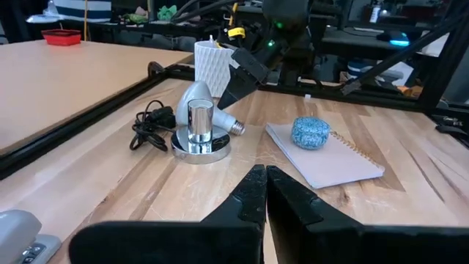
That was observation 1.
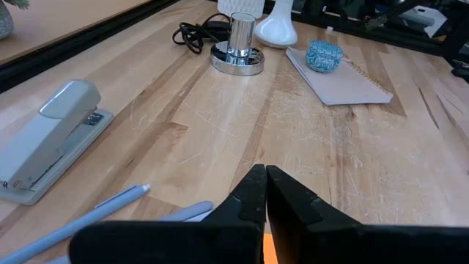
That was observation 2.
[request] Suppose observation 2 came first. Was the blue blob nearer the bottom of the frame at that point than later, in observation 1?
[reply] No
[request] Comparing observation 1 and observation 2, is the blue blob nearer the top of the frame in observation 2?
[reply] Yes
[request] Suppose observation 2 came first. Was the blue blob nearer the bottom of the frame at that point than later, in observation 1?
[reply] No
